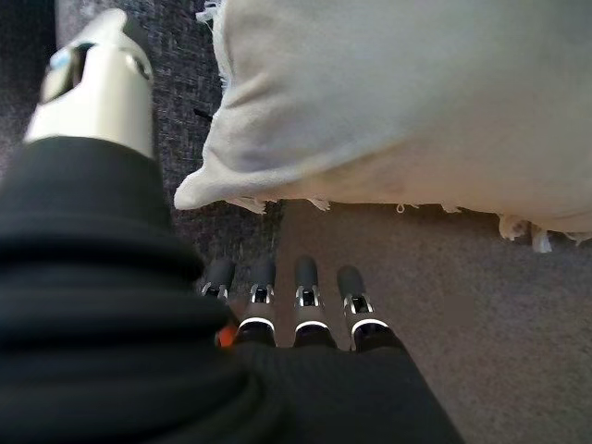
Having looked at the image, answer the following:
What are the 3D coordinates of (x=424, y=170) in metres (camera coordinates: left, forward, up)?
(-0.095, 0.184, 0.022)

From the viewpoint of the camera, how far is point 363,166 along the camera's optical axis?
171 millimetres

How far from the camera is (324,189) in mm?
194

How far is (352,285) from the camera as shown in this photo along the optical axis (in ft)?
0.419

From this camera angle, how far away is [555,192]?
22.1 cm

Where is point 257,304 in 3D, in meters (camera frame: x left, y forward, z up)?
(0.007, 0.122, -0.042)

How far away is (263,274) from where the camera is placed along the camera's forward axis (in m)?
0.145

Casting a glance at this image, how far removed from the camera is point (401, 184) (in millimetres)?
196

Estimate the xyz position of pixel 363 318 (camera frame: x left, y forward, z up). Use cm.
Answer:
(-3.3, 10.7, -4.2)

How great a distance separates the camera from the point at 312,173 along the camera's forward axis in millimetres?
172

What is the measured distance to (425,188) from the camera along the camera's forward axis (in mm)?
205

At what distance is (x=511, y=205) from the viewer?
0.800ft
